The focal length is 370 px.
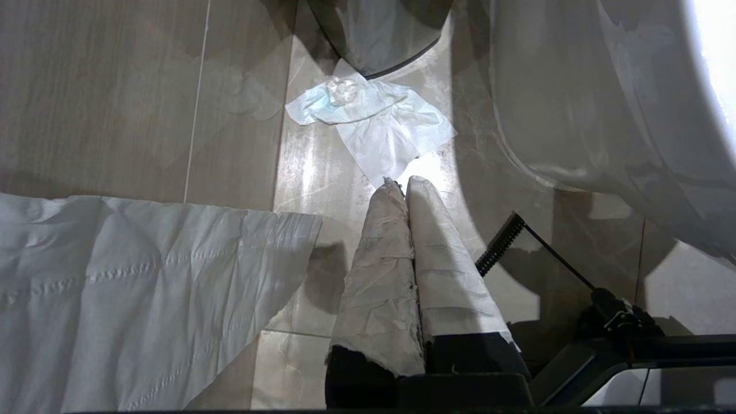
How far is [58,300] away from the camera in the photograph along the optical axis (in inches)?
3.97

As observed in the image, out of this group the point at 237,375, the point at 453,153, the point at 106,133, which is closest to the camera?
the point at 106,133

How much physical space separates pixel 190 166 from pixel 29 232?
29.4cm

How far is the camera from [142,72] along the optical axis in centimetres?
27.6

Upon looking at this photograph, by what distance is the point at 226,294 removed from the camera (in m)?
0.224

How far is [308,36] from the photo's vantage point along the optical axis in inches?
25.11

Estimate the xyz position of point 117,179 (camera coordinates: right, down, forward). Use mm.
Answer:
(-179, -26, 265)

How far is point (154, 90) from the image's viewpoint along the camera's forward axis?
0.965 ft

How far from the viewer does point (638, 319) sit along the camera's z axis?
1.500ft

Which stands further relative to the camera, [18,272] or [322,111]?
[322,111]

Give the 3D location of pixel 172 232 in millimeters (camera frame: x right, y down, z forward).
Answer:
(-80, 7, 154)

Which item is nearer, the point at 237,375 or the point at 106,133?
the point at 106,133

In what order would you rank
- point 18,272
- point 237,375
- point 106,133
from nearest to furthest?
1. point 18,272
2. point 106,133
3. point 237,375

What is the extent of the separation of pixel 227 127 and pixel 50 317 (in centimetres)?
36.8

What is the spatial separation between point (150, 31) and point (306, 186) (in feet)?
1.242

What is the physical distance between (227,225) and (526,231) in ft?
1.798

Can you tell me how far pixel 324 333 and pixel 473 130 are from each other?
0.431 meters

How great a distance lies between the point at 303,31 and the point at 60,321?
0.638m

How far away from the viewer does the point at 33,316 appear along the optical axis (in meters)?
0.094

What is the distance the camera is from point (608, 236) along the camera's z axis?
626mm

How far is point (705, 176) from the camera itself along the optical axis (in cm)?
21.2

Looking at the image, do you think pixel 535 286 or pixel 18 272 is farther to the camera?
pixel 535 286

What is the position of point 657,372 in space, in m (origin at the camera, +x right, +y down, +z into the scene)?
(0.289, 0.155, 0.362)
